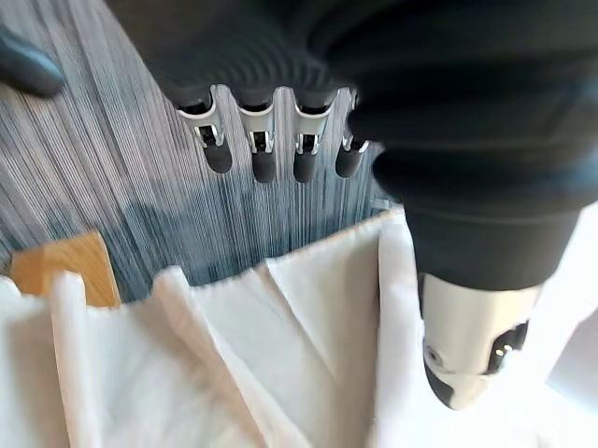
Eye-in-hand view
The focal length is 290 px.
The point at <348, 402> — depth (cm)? 28.9 cm
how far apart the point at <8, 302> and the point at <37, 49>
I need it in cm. 34.9 cm
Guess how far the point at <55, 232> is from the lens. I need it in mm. 515 mm
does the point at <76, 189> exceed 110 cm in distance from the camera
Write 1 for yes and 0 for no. 0
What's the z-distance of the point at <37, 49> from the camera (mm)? 398 mm
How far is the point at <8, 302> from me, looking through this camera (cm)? 36.8 cm
